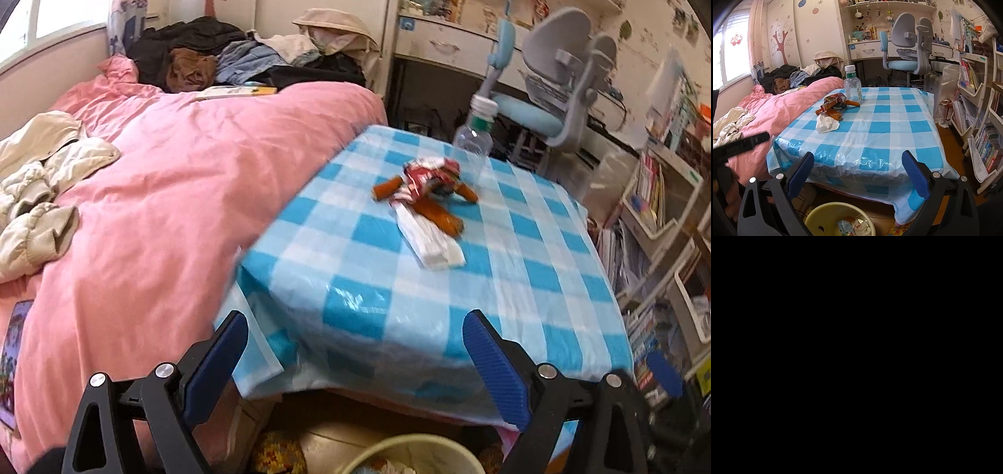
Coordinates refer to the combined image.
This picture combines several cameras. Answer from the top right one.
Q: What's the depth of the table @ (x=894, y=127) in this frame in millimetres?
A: 287
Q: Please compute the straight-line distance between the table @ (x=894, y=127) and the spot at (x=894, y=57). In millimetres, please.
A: 1047
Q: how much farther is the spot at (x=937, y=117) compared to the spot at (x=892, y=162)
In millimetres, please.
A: 665
